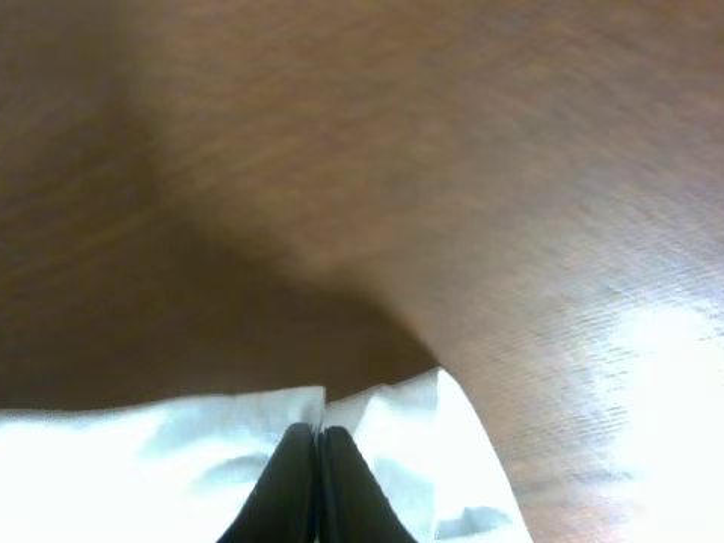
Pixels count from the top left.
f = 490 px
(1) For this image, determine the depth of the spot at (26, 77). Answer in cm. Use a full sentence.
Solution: The spot at (26, 77) lies at roughly 16.8 centimetres from the camera.
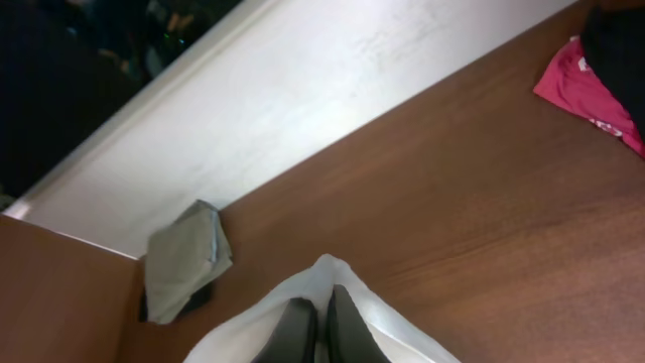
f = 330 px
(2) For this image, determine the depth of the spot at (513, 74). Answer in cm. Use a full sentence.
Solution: The spot at (513, 74) lies at roughly 67.3 centimetres from the camera.
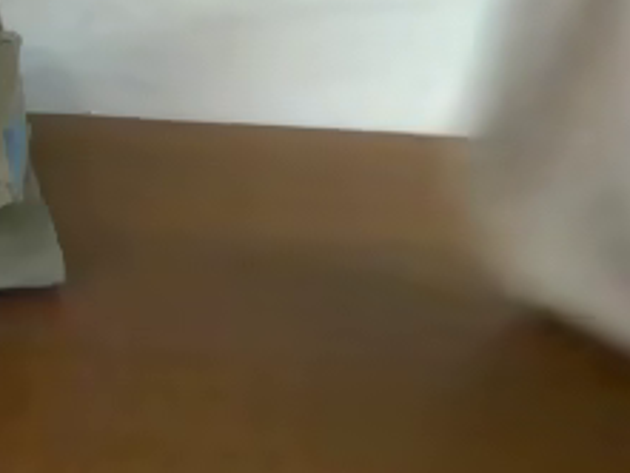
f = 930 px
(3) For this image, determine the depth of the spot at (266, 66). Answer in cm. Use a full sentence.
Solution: The spot at (266, 66) lies at roughly 61.0 centimetres from the camera.
